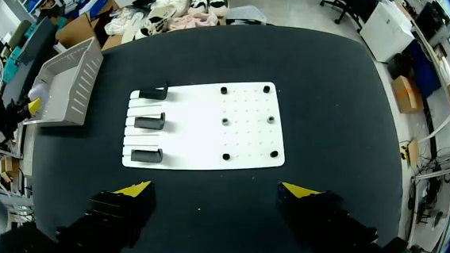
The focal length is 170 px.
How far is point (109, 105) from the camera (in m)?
0.34
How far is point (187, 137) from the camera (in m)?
0.29
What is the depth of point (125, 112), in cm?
32.5
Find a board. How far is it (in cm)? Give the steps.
Position in the image: (206, 126)
Endpoints: (201, 84), (203, 170)
Size in the image = √((203 − 201)² + (170 − 84)²) = 86 px
Real size ≈ 16.0 cm
Distance from the camera = focal length × real size / size in the image = 170 × 16.0 / 86 = 31.6 cm
